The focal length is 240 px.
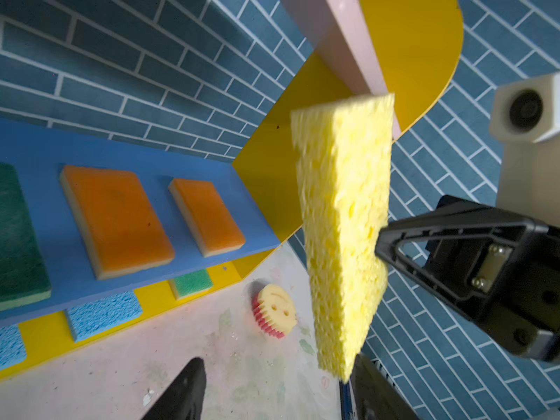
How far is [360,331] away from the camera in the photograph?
0.123 metres

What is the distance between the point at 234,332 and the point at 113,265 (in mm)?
293

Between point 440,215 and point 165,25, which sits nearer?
point 440,215

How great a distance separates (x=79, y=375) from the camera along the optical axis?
26.0 centimetres

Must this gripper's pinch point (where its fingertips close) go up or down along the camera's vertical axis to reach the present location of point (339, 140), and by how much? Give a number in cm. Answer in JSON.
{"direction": "up", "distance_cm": 8.0}

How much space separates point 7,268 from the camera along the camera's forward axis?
0.520 feet

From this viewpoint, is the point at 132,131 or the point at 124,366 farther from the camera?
the point at 132,131

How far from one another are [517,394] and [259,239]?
0.738m

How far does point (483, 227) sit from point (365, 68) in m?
0.122

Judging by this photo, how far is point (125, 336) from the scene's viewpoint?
12.40 inches

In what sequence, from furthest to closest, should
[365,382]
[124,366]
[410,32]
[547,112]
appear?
[410,32], [124,366], [547,112], [365,382]

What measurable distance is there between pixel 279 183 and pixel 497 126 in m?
0.343

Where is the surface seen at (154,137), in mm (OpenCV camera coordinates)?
(-284, -150, 539)

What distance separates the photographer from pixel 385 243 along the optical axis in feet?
0.437

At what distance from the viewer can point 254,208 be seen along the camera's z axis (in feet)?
1.564

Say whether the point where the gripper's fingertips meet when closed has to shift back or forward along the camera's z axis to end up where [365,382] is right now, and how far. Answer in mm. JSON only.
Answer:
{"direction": "back", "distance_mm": 17}

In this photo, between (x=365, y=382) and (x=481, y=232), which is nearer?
(x=365, y=382)

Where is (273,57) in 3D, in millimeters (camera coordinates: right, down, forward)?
(-18, -330, 582)

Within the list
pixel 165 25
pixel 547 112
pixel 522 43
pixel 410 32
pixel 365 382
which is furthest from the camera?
pixel 522 43

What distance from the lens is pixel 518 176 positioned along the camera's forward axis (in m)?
0.151

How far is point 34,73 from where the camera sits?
0.343 meters

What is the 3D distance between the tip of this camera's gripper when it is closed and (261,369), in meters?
0.404

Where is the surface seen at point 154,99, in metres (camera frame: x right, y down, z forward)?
(-0.247, -0.199, 0.476)

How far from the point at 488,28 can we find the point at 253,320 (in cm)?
80.1

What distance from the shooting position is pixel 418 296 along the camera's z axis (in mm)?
659

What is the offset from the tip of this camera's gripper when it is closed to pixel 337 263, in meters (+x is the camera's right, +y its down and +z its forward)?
(0.026, -0.037, 0.007)

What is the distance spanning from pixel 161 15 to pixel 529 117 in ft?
1.538
